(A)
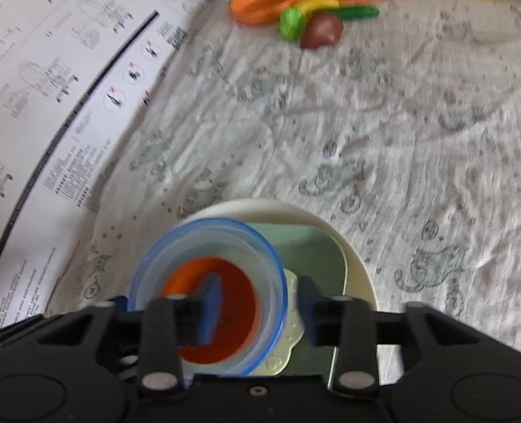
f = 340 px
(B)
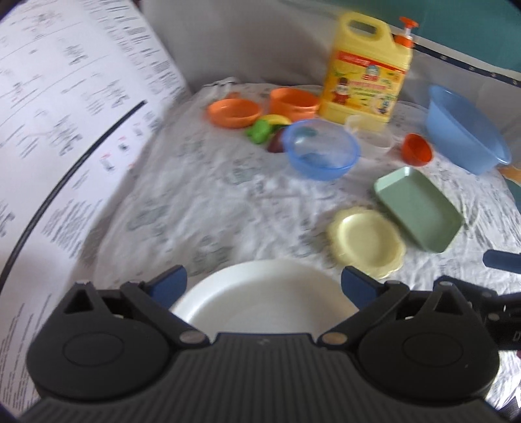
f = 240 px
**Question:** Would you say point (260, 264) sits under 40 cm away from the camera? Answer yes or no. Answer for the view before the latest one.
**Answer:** Yes

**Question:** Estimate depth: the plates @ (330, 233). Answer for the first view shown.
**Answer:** ~21.3 cm

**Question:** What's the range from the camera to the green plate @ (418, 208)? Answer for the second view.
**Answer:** ~31.1 cm

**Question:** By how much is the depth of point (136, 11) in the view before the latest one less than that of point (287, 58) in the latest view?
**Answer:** 8.0 cm

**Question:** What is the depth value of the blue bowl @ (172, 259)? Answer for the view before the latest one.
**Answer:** ~20.9 cm

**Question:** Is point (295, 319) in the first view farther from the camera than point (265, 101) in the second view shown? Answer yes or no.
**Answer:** No

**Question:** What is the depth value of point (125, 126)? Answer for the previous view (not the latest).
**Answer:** ~39.5 cm

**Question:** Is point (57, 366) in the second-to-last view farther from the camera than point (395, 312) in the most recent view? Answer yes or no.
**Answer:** No

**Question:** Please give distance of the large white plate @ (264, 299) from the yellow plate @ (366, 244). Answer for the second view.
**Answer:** ~13.9 cm

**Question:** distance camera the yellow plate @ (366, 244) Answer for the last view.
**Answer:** ~26.2 cm

